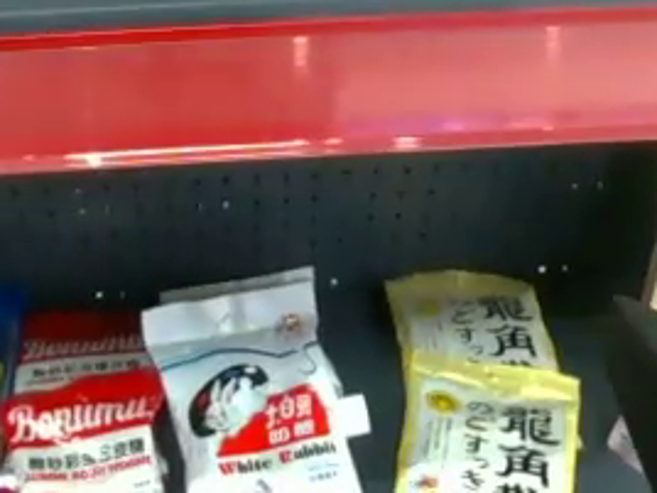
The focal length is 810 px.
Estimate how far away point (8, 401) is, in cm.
62.3
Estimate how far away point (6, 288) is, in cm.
71.8
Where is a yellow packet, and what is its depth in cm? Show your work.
Location: (489, 440)
Edges: (401, 458), (573, 488)
Span in pixels = sqrt((573 - 401)**2 + (488 - 458)**2) = 175 px
Actual span ~ 12.3 cm
Depth = focal length * actual span / span in pixels = 810 * 12.3 / 175 = 56.9 cm
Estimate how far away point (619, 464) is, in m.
0.62
